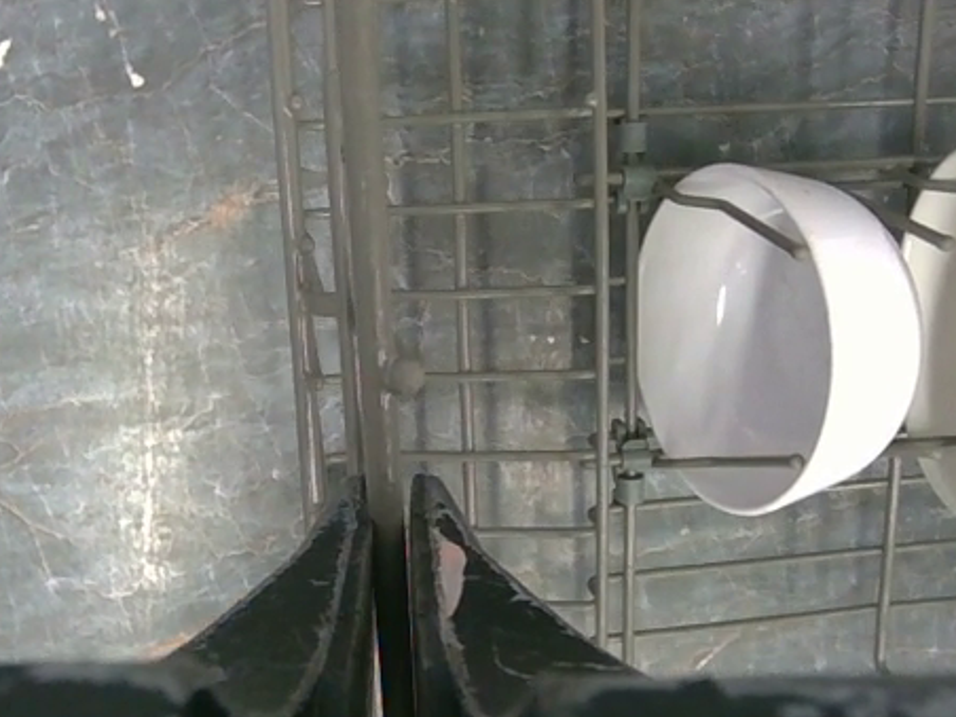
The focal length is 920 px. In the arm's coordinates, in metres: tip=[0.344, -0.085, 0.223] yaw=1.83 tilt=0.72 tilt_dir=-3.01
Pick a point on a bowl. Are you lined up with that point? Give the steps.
Bowl: at (781, 335)
Where the gripper would land if lowered vertically: (339, 335)
Gap right in the picture ≈ 0.134 m
Gap up in the picture ≈ 0.008 m
Picture right, in the arm's axes = (cos(yaw), sin(yaw)) = (cos(1.83), sin(1.83)) = (-0.256, 0.967)
Picture up, in the arm's axes = (-sin(yaw), cos(yaw)) = (-0.967, -0.256)
Move = gap right × picture right + gap up × picture up = 0.134 × (-0.256, 0.967) + 0.008 × (-0.967, -0.256) = (-0.042, 0.128) m
Target = tip + move = (0.344, -0.085) + (-0.042, 0.128) = (0.302, 0.043) m
Distance to move = √((-0.042)² + 0.128²) = 0.135 m
Lined up (within 0.02 m)? 0.135 ≥ 0.02, so no
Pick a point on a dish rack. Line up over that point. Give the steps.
Dish rack: at (538, 53)
Where the gripper would land if lowered vertically: (339, 335)
Gap right in the picture ≈ 0.077 m
Gap up in the picture ≈ 0.106 m
Picture right, in the arm's axes = (cos(yaw), sin(yaw)) = (cos(1.83), sin(1.83)) = (-0.256, 0.967)
Picture up, in the arm's axes = (-sin(yaw), cos(yaw)) = (-0.967, -0.256)
Move = gap right × picture right + gap up × picture up = 0.077 × (-0.256, 0.967) + 0.106 × (-0.967, -0.256) = (-0.122, 0.047) m
Target = tip + move = (0.344, -0.085) + (-0.122, 0.047) = (0.222, -0.038) m
Distance to move = √((-0.122)² + 0.047²) = 0.131 m
Lined up to begin with (within 0.02 m)? 0.131 ≥ 0.02, so no
